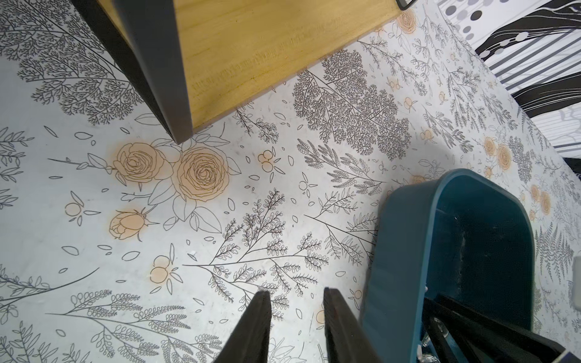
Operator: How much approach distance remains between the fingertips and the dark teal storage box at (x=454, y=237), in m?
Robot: Roughly 0.138m.
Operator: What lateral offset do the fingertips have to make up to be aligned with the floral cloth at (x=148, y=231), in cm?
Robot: My estimate is 9.8cm to the left.
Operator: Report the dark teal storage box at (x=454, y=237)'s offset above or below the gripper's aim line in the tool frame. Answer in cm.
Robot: You'd move 8.7cm down.
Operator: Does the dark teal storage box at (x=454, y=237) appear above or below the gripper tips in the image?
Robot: In the image, the dark teal storage box at (x=454, y=237) is above the gripper tips.
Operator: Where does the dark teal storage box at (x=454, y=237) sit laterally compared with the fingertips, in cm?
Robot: 20.5cm to the right, more or less.
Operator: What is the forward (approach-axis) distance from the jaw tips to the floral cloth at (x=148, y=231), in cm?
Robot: About 4.7cm along the axis.
